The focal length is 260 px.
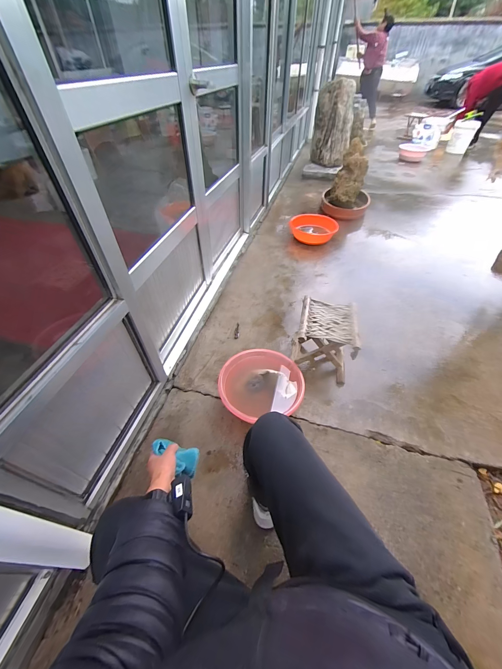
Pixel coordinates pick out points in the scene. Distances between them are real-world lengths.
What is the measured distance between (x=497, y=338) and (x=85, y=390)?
6.157 ft

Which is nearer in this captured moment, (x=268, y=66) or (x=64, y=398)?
(x=64, y=398)

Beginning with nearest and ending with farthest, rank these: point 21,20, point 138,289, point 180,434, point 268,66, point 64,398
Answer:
point 21,20, point 64,398, point 138,289, point 180,434, point 268,66

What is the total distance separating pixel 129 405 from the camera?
37.68 inches

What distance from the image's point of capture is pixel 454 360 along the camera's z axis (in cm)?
122.1

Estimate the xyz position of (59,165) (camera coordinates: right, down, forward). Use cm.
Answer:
(-38.8, -34.3, 52.9)

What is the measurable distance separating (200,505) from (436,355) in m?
1.168

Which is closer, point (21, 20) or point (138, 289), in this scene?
point (21, 20)

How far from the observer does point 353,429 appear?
3.288 feet

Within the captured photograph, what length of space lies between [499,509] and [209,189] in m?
1.726

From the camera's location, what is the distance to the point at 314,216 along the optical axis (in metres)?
1.921

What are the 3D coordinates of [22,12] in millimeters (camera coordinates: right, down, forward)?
(-375, -528, 428)

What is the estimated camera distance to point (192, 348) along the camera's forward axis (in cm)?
127.0

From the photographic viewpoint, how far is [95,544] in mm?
468

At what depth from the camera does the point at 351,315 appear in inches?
43.27

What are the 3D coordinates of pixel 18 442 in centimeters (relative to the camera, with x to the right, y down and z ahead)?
(-50.1, 23.3, 56.1)

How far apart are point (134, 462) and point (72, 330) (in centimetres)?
55.4

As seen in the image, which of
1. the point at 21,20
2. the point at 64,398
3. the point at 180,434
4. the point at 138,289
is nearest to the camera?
the point at 21,20

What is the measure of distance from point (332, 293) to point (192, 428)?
1089 millimetres

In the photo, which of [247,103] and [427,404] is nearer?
[427,404]

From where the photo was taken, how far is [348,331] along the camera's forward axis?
3.466 ft

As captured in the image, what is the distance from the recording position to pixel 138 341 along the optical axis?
0.914 meters

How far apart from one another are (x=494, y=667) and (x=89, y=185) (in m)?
1.508
